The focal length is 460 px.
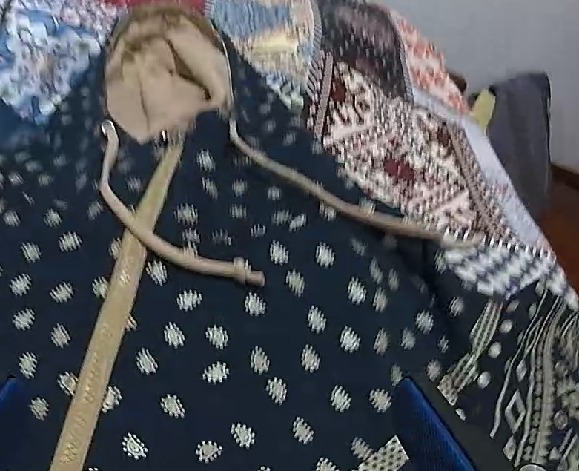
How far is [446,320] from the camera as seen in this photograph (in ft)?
0.84

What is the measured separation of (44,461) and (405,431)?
14.8 cm

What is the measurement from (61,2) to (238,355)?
1.563 feet

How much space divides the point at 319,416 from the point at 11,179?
24.5 cm

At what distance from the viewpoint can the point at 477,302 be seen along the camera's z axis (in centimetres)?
27.1

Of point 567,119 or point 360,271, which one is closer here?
point 360,271

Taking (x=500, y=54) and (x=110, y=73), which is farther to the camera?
(x=500, y=54)

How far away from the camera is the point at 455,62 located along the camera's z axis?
1366 mm

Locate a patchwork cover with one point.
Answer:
[376,112]

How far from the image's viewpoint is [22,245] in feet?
0.74

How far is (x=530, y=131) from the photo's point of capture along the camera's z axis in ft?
4.11

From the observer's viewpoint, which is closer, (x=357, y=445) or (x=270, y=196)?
(x=357, y=445)

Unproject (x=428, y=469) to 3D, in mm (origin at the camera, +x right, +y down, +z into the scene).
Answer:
(34, 53, 93)

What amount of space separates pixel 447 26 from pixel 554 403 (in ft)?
4.33

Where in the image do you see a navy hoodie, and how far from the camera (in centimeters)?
(220, 327), 21.7 centimeters

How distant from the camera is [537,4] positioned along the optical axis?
1.18m

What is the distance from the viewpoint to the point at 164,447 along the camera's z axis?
0.17m

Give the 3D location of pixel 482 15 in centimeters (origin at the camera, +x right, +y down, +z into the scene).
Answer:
(63.5, -68.2, 123.5)

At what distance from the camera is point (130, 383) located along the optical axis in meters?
0.19
